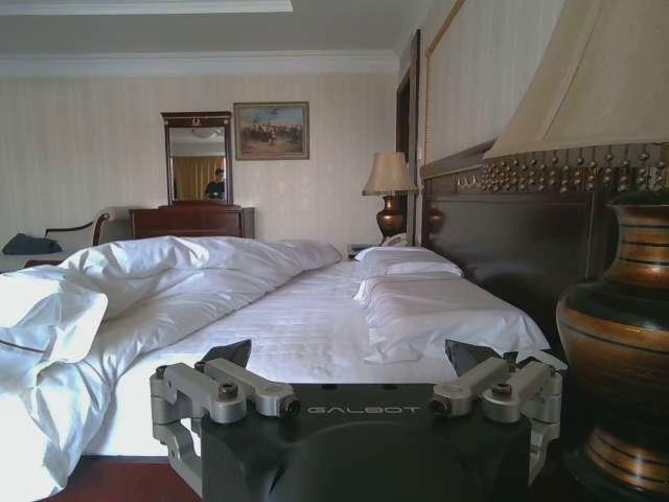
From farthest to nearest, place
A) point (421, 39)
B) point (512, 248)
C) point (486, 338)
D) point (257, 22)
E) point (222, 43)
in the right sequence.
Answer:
point (222, 43) → point (257, 22) → point (421, 39) → point (512, 248) → point (486, 338)

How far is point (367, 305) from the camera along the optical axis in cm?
149.6

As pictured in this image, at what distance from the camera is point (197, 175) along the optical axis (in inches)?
174.18

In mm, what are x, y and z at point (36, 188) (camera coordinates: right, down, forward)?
(-3277, -729, 4518)

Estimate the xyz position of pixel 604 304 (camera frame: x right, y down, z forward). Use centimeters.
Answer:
(31.0, 5.7, 46.0)

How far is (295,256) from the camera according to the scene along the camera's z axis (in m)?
1.89

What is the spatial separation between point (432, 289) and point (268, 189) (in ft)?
11.06

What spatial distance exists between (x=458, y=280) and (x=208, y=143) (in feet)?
11.88

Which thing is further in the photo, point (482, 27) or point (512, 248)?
point (482, 27)

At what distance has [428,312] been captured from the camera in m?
1.08

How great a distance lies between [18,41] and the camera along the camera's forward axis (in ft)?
12.84

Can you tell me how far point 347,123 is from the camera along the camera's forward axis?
433.8cm

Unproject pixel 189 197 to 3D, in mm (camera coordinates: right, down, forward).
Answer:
(-1533, -623, 4462)

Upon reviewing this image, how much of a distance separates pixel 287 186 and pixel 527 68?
10.897 feet

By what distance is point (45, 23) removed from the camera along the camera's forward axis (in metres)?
3.52

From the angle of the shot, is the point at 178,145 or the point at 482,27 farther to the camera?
the point at 178,145

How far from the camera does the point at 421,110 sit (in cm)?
302.8

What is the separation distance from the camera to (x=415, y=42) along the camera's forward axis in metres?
3.20

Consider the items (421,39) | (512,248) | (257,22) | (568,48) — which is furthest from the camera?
(257,22)

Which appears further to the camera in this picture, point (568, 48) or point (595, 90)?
point (568, 48)

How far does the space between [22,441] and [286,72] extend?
4148 mm

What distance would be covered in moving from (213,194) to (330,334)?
11.724 ft

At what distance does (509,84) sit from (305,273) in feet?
4.33
